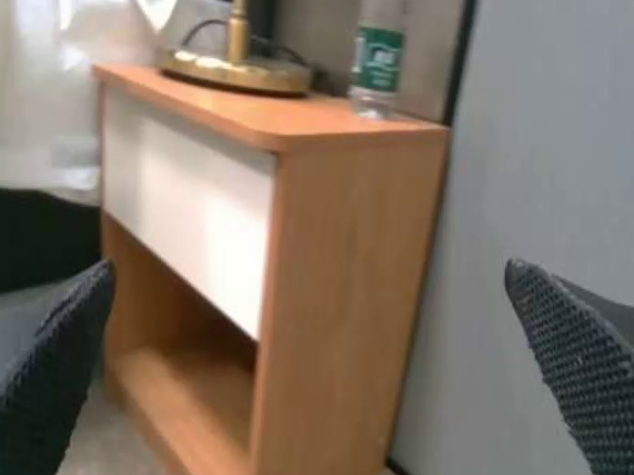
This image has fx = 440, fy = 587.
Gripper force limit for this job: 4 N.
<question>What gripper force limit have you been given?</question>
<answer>4 N.</answer>
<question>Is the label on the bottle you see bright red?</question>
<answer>No, the label on the bottle is green.</answer>
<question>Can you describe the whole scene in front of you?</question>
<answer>A wood-toned nightstand with a white drawer front and an open lower shelf stands beside a plain grey surface. On top are a round, brass-colored lamp base and a clear plastic bottle with a green label. Your two dark, textured gripper fingers come in from the left and right edges.</answer>
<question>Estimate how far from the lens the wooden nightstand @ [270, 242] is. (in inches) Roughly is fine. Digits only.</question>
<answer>16</answer>
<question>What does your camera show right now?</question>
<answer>It shows a wooden nightstand with a white front panel, with a brass-colored lamp base and a clear bottle on top of it.</answer>
